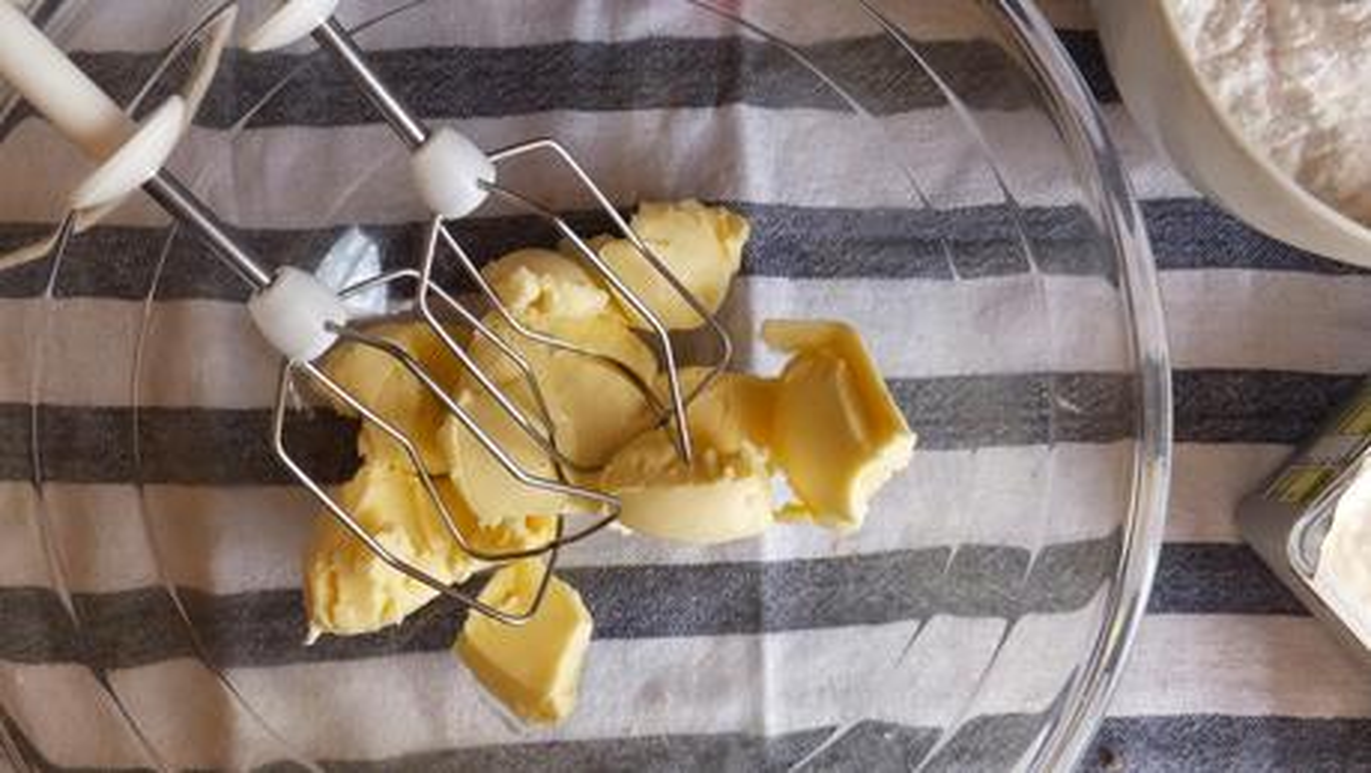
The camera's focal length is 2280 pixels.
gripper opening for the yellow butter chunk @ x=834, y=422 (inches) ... 1
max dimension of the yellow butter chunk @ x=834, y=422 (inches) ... 2
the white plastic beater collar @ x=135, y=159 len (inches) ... 1
